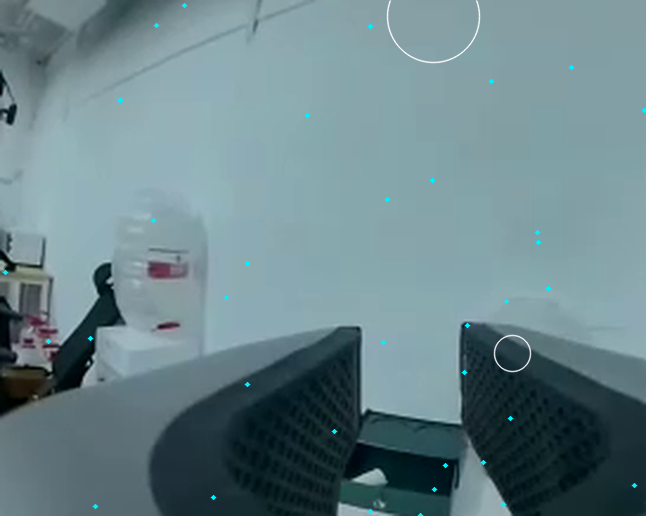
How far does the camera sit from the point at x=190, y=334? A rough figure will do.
about 145 centimeters
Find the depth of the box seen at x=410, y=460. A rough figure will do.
about 75 centimeters
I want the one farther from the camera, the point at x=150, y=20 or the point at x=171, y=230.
the point at x=150, y=20
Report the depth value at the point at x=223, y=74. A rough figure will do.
about 151 centimeters
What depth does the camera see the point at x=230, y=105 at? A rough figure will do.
about 145 centimeters
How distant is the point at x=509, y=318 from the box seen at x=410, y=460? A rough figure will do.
about 38 centimeters
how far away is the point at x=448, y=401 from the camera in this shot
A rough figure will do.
about 87 centimeters
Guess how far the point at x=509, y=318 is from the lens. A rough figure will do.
about 77 centimeters
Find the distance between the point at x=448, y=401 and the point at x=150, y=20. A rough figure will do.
about 285 centimeters
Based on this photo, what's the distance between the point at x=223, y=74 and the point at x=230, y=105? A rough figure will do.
about 20 centimeters
